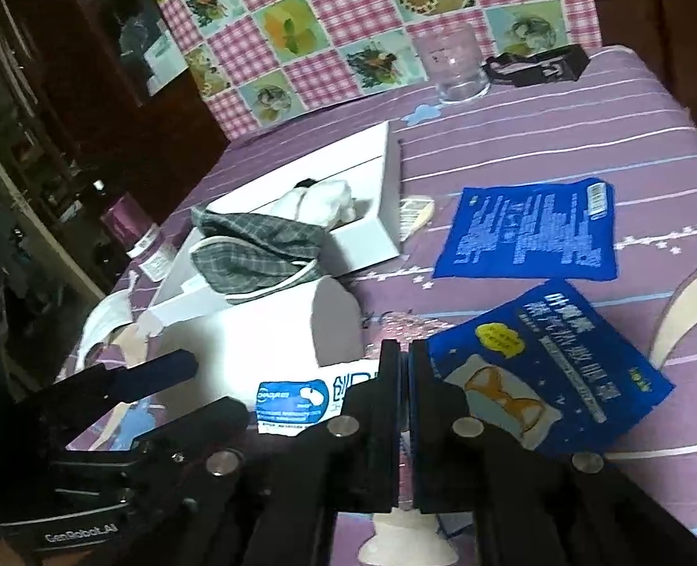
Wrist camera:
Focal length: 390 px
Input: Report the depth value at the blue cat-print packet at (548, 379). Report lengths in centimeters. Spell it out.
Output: sixteen centimetres
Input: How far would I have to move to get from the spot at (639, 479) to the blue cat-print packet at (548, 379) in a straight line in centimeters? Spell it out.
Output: seven centimetres
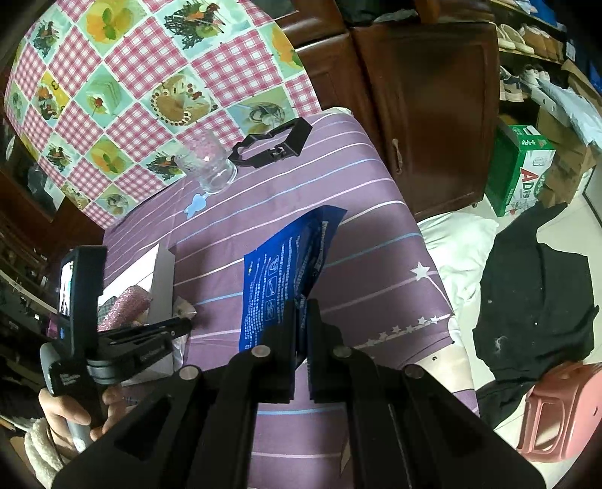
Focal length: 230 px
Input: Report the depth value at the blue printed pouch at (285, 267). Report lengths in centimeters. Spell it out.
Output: twelve centimetres
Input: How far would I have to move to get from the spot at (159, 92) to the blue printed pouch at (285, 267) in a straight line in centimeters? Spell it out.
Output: forty-two centimetres
